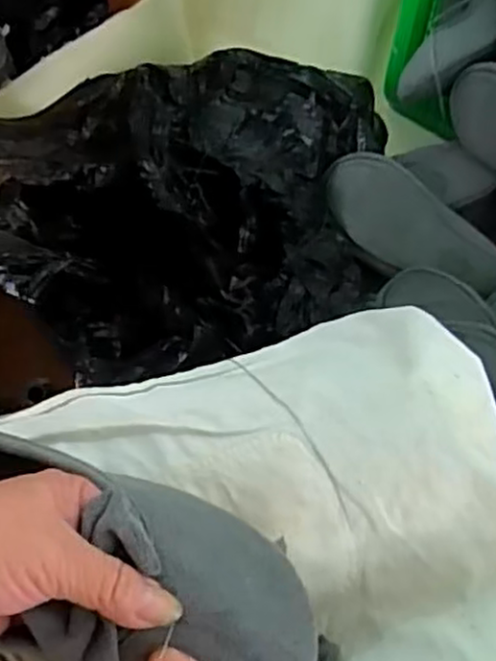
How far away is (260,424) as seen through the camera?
38.4 centimetres

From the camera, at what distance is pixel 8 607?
279mm

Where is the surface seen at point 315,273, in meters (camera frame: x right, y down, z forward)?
(0.069, -0.056, 0.750)

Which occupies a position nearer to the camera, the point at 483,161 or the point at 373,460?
the point at 373,460

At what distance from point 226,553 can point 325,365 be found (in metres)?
0.139

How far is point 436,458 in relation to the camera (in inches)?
15.01

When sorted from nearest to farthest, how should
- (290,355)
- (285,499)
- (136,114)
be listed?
(285,499) < (290,355) < (136,114)

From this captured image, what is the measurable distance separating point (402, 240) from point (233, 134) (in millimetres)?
213

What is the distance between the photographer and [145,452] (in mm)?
381

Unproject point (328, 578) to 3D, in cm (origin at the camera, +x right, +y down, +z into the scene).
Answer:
(4.5, 13.7, 39.4)

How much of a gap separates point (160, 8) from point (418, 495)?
67.4 cm

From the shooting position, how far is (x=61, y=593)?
0.933 ft

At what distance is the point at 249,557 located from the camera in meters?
0.322

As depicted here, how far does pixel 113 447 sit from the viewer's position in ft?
1.252

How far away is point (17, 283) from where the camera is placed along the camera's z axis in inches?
24.17

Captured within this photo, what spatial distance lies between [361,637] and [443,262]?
0.452m

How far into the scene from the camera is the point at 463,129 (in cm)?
78.5

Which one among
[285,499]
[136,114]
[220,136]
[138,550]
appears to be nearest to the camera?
[138,550]

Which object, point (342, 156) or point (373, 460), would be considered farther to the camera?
point (342, 156)

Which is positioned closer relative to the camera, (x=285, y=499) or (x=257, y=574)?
(x=257, y=574)

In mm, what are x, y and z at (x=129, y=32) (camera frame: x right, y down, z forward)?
(-128, -319, 799)

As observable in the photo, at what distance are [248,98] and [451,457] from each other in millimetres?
547

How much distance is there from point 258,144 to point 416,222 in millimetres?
186
